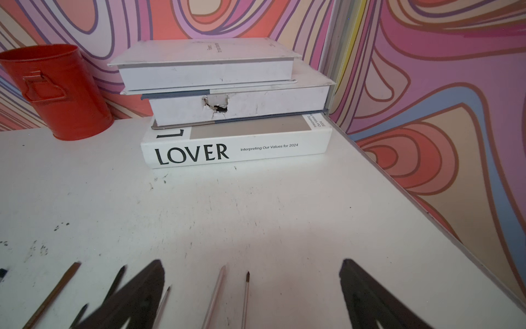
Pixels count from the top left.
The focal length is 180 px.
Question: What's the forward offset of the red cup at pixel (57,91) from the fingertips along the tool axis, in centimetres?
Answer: 22.5 centimetres

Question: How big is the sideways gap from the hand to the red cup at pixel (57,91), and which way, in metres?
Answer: 0.300 metres left

